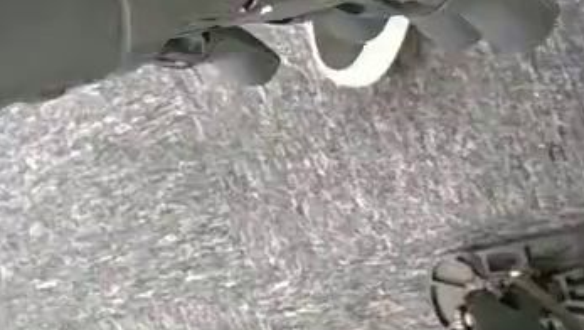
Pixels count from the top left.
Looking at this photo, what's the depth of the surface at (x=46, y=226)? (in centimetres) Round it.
103 cm
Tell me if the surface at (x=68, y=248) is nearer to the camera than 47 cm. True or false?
false
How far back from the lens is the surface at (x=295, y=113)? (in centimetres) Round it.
76 cm
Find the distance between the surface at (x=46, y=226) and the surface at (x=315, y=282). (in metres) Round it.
0.44 m
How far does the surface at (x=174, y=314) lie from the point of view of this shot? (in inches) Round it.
37 in
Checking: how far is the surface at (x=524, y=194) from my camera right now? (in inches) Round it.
25 in
